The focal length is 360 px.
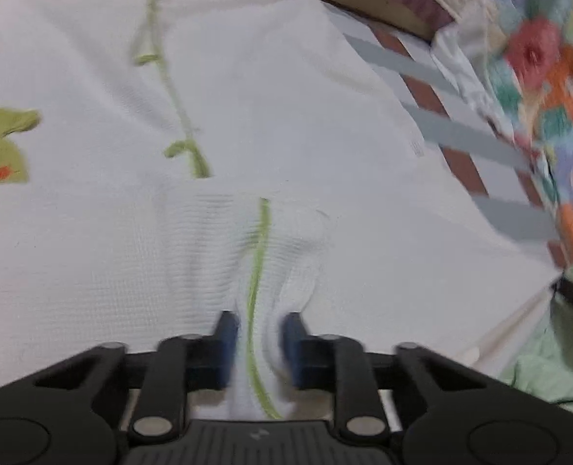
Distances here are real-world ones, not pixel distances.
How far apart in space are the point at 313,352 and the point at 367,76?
1.278ft

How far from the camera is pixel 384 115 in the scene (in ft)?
1.254

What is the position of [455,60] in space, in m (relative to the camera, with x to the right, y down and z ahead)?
(0.318, -0.317, 0.565)

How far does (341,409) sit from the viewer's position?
0.067 m

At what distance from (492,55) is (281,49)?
1.572 ft

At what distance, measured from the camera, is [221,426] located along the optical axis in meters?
0.062

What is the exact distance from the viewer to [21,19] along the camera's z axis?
24.4cm

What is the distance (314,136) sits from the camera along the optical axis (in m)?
0.313

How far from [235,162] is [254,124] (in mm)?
49

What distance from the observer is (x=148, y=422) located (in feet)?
0.199

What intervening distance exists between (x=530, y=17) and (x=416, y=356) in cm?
72.8

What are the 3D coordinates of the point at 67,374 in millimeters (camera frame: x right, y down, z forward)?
(-56, 37, 76)

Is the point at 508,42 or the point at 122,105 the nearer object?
the point at 122,105

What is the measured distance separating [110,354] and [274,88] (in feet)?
0.963

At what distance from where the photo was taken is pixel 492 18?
50.3 centimetres

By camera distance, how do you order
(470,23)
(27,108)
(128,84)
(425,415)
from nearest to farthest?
(425,415)
(27,108)
(128,84)
(470,23)

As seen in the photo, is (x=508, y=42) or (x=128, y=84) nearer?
(x=128, y=84)

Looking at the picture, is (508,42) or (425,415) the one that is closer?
(425,415)

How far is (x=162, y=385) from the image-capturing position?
0.242 ft

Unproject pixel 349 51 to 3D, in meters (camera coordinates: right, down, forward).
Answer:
(0.086, -0.235, 0.428)

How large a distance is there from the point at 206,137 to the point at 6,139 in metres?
0.149

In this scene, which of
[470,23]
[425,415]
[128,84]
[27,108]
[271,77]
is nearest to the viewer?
[425,415]

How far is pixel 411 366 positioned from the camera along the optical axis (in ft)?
0.280
